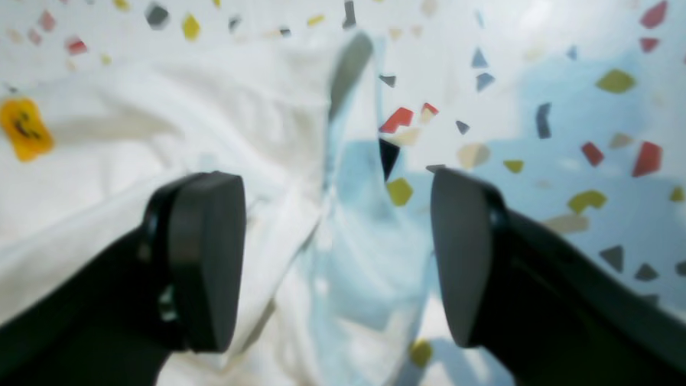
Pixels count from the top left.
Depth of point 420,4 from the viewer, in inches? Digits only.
8

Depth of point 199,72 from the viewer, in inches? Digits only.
8

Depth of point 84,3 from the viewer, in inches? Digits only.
9

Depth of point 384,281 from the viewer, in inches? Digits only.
7

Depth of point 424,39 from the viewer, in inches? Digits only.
8

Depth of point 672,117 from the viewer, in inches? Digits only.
7

